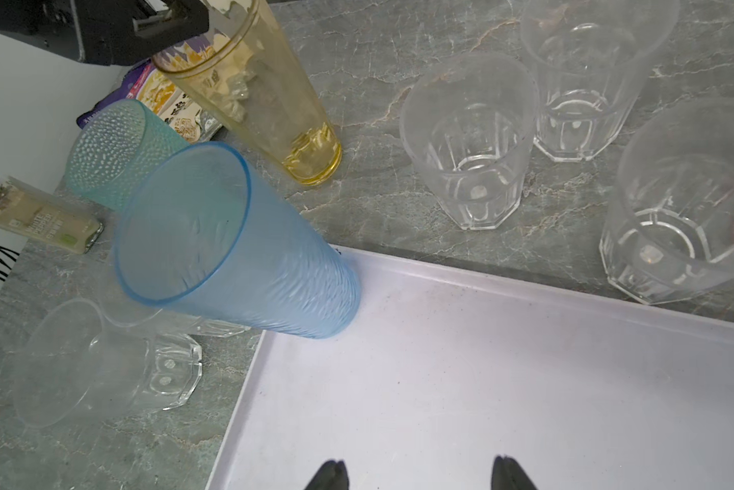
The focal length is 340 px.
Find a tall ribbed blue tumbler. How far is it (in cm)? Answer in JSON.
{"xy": [253, 250], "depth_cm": 16.3}
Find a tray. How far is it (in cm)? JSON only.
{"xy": [695, 436], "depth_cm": 19.9}
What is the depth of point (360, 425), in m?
0.256
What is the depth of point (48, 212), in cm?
36.6
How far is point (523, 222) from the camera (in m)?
0.270
